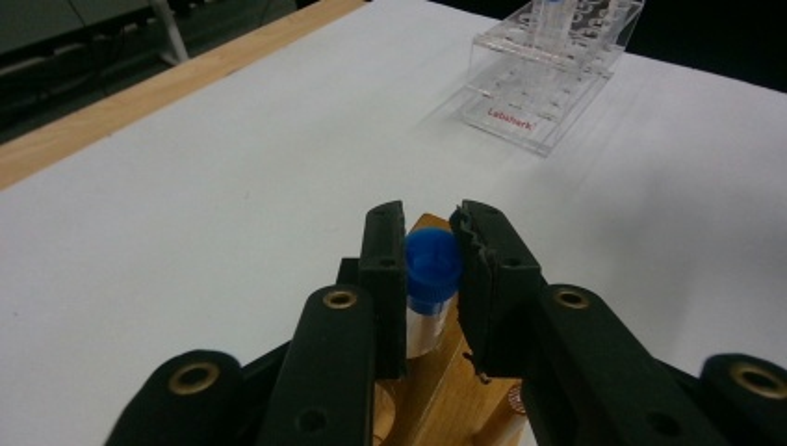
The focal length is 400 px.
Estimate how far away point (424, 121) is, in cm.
34.5
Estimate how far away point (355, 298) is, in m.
0.069
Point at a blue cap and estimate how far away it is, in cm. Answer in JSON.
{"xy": [433, 255], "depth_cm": 8.8}
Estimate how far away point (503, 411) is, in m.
0.120
